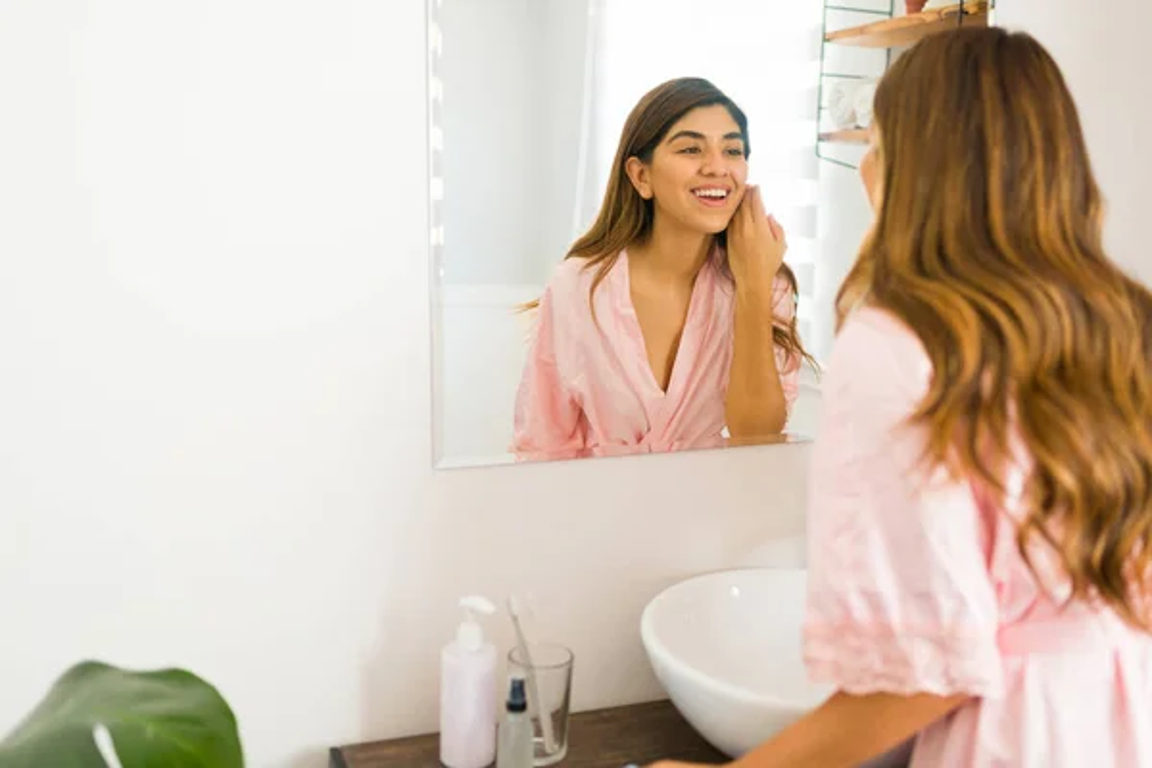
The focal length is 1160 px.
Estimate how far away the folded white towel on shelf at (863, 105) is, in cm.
153.0
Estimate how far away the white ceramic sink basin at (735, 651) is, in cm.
154.3
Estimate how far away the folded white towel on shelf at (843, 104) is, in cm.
153.7
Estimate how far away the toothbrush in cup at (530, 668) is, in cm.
139.1
